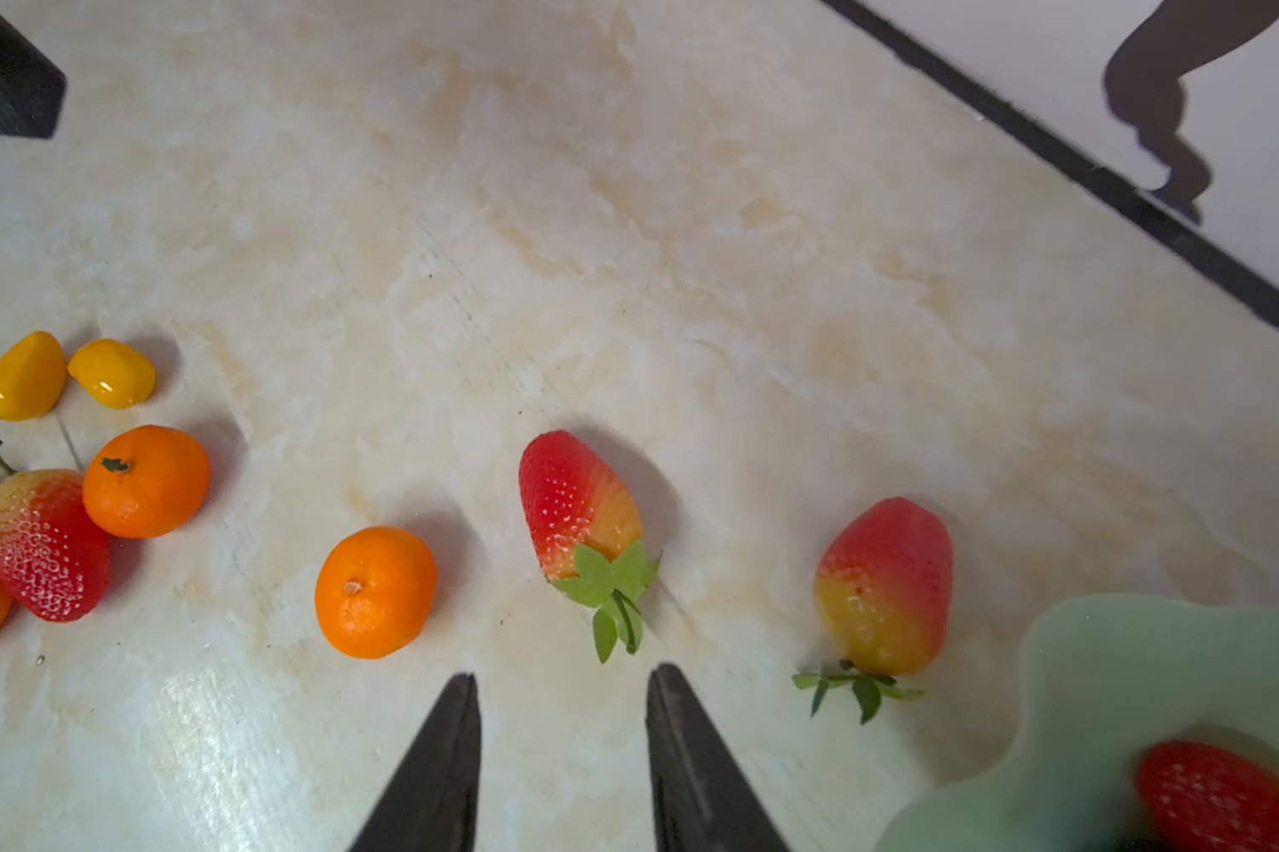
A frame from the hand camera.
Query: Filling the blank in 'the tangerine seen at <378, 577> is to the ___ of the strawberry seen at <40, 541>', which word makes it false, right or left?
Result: left
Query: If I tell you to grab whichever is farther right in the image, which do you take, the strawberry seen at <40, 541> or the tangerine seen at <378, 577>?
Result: the tangerine
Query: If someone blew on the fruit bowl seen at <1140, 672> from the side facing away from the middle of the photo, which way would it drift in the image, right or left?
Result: left
